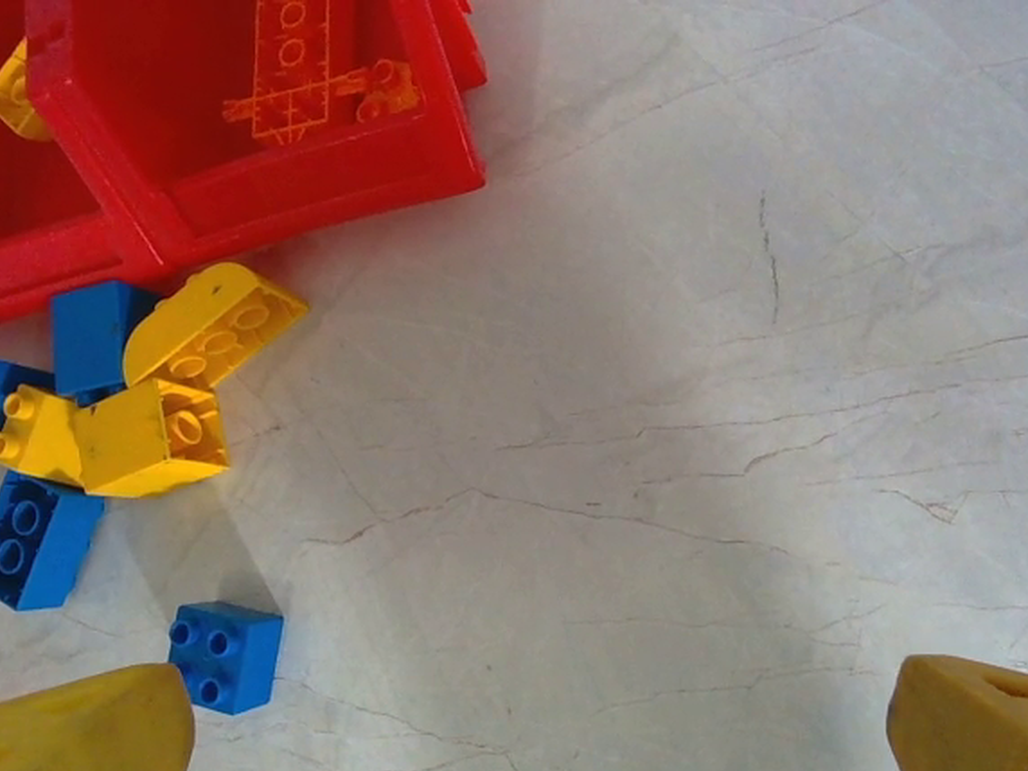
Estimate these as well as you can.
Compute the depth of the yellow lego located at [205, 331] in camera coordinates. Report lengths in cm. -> 25.5
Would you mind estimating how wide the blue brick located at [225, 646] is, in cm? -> 3.6
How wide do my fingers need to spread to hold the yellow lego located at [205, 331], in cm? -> 3.6
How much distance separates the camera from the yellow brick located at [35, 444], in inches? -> 10.5
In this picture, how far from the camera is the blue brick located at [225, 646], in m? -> 0.240
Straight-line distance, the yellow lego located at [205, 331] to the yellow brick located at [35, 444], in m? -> 0.083
